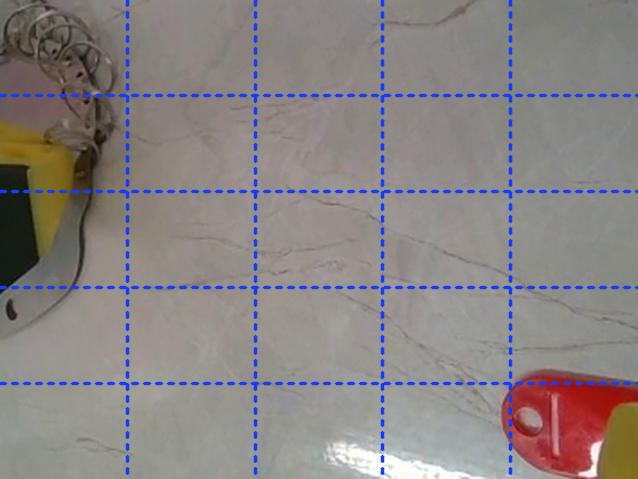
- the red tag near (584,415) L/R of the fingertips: Right
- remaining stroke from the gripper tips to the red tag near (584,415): 4.8cm
